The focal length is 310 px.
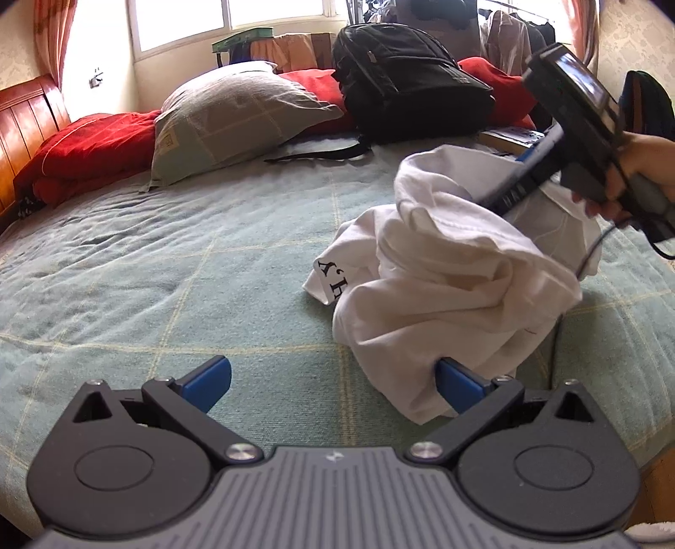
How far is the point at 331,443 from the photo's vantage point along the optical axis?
0.179 metres

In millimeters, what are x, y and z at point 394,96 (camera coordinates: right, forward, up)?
(117, 526, 365)

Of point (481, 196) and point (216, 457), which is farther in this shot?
point (481, 196)

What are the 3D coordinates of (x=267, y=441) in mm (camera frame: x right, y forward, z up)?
(-43, 181, -100)

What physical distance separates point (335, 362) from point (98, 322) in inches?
10.30

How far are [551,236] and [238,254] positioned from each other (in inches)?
12.52

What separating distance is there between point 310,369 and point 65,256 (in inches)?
19.27

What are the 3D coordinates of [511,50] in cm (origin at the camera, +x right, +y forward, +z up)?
(108.3, 128.5, 143.5)

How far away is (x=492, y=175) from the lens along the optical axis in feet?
0.688

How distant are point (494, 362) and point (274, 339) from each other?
0.539ft

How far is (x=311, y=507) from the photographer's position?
0.150ft

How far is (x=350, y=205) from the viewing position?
41.7 centimetres

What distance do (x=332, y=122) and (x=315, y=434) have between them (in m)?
0.675

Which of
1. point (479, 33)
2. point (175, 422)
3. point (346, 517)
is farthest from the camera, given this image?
point (479, 33)

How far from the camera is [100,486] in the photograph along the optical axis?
0.132ft

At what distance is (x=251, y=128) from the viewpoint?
1.974 ft

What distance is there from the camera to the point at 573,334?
0.221 meters

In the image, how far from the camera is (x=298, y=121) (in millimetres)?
618

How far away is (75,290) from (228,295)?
24.7 cm

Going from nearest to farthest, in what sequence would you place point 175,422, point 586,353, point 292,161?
point 175,422 → point 586,353 → point 292,161

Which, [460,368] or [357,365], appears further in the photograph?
[357,365]

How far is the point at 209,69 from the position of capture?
185.9 centimetres

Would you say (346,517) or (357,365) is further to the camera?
(357,365)
